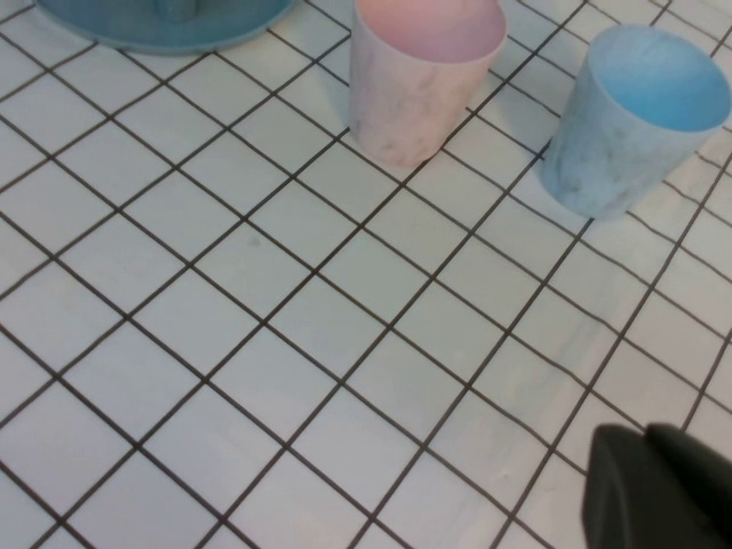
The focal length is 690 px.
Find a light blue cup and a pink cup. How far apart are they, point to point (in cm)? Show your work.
Light blue cup: pixel (649, 100), depth ≈ 39.5 cm
Pink cup: pixel (436, 79), depth ≈ 33.6 cm
Offset across the image ≈ 12.6 cm
Depth offset = 39.5 - 33.6 = 5.9 cm
Distance = √(offset across the image² + depth offset²) = √(12.6² + 5.9²) = 13.9 cm
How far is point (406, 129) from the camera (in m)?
0.373
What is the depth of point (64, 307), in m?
0.322
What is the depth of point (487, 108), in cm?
44.2
